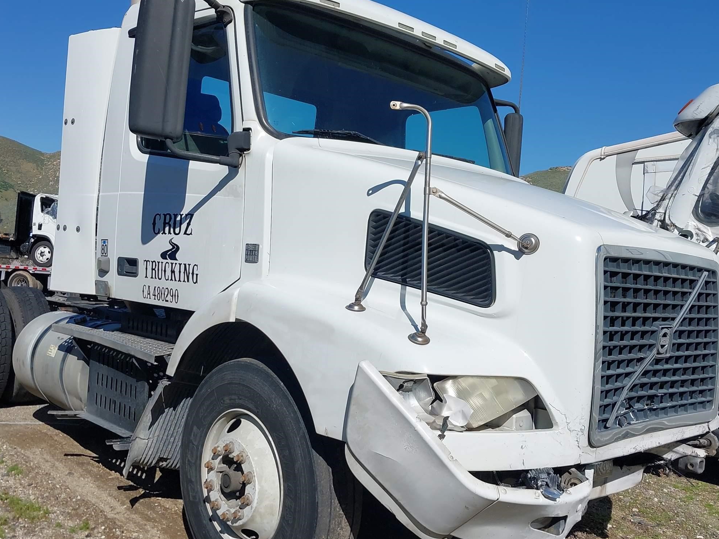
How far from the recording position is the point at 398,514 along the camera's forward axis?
2420 mm

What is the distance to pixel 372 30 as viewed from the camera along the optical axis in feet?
12.5

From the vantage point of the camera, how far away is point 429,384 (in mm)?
2449

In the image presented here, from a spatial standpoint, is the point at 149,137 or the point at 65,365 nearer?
the point at 149,137

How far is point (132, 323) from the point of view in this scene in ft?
14.9

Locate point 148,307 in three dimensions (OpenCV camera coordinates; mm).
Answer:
(-1380, 251, 4504)

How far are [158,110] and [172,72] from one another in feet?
0.60

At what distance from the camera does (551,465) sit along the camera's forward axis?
2469mm

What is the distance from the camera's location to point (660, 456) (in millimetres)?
3164

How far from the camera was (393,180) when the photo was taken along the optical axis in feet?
9.48

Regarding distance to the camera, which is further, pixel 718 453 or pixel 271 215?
pixel 718 453

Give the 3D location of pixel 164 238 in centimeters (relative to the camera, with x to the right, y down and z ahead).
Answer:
(-110, -18, 392)

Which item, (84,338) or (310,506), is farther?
(84,338)

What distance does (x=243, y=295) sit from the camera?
3.10 meters

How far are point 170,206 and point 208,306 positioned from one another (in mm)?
875

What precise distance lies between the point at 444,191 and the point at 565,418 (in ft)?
3.24

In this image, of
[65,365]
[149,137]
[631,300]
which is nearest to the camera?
[631,300]

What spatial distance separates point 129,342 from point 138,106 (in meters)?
1.50

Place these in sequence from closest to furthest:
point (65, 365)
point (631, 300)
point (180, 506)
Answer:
point (631, 300)
point (180, 506)
point (65, 365)

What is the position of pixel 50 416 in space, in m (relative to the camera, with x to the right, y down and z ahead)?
(-2.66, 1.27, 5.88)

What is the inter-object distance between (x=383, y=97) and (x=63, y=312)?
3.45m

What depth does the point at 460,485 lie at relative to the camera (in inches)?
87.9

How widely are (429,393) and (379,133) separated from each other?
5.83 feet
